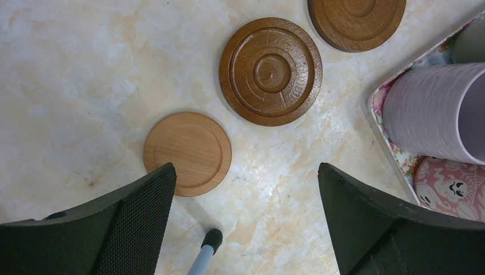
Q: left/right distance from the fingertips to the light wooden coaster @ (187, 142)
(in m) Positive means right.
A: -0.061
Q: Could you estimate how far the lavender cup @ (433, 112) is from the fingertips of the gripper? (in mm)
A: 197
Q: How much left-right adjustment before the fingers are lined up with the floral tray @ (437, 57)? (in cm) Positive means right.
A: 22.8
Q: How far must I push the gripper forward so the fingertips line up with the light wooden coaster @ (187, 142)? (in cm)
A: 8.0
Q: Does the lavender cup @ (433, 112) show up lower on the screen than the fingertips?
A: no
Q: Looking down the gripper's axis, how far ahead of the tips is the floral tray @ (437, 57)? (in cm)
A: 18.2
